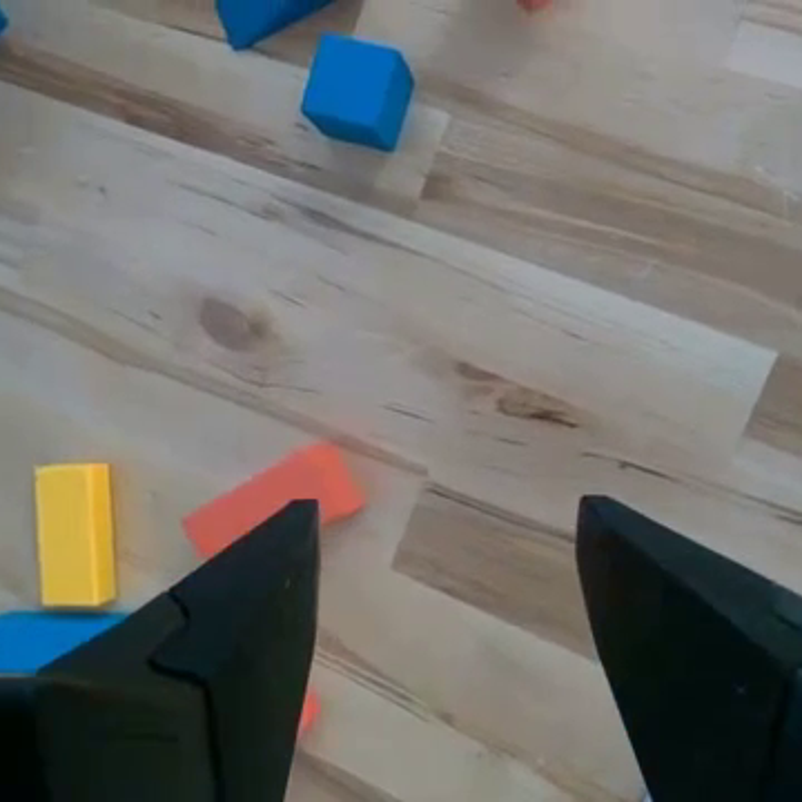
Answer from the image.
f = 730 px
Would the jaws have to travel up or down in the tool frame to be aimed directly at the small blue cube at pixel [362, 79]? up
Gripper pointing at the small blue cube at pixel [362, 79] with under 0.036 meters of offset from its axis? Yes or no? no
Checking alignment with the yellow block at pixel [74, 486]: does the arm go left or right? left
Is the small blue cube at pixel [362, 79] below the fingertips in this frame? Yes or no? no
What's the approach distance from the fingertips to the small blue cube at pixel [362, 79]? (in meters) 0.185 meters
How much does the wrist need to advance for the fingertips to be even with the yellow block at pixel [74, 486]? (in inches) 7.1 inches
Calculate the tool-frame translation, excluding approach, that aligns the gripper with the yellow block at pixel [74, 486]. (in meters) left by 0.144 meters, down by 0.086 meters
